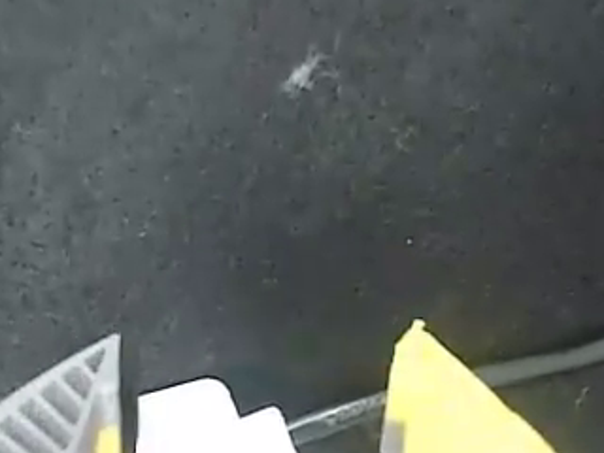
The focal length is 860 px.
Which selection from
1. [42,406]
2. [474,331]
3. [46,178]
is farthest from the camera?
[474,331]

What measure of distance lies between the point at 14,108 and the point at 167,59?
2.7cm

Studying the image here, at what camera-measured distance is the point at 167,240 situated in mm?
150

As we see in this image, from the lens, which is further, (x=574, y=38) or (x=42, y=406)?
(x=574, y=38)

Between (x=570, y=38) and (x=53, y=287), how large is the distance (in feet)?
0.321

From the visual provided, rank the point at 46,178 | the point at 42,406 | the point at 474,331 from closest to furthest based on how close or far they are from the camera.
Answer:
the point at 42,406
the point at 46,178
the point at 474,331

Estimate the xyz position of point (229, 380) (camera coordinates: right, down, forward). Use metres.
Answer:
(-0.013, 0.029, 0.159)

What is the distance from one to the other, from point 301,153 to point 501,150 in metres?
0.034

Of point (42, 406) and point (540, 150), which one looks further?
point (540, 150)

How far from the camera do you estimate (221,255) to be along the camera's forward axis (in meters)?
0.152

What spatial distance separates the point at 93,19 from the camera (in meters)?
0.138

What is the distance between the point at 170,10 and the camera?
14.0 cm

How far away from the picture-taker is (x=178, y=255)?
15.1 centimetres

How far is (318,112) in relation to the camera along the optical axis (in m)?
0.148

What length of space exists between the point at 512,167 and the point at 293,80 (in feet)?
0.136

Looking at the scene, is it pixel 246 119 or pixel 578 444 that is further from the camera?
pixel 578 444

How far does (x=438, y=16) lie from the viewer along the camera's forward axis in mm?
147

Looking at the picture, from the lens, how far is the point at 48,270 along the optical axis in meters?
0.148

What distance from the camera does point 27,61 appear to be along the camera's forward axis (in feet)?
0.453

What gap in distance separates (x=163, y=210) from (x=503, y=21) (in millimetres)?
65

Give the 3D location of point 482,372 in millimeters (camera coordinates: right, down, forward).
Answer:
(33, 27, 166)

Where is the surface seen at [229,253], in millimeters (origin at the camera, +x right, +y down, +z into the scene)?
(-13, 5, 152)

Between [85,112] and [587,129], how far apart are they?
0.086 metres
